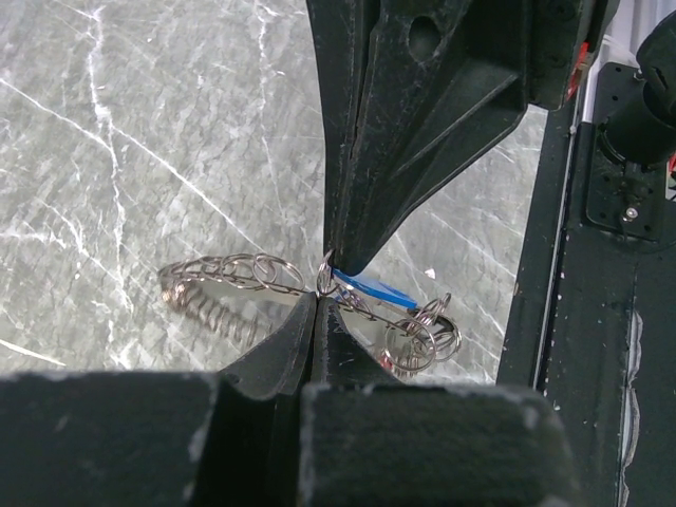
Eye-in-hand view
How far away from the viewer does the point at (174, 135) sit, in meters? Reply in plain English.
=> The camera sees the point at (174, 135) at a depth of 0.406 meters.
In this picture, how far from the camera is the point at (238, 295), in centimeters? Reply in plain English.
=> The point at (238, 295) is at a depth of 35.1 centimeters.
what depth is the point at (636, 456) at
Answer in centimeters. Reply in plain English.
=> The camera sees the point at (636, 456) at a depth of 30.7 centimeters.
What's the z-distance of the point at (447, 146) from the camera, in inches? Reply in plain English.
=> The distance between the lens and the point at (447, 146) is 5.4 inches.
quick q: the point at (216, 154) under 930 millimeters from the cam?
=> Yes.
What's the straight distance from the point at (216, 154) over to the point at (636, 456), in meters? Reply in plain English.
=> Going straight from the point at (216, 154) to the point at (636, 456) covers 0.432 meters.
